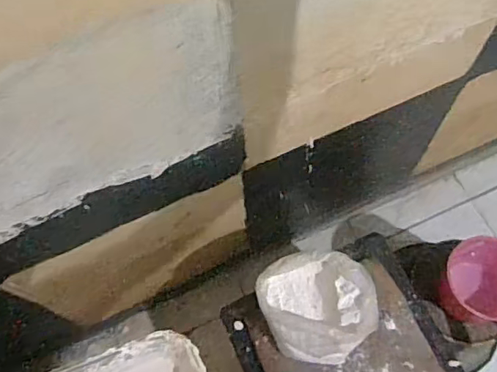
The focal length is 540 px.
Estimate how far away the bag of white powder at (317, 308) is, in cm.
78.5
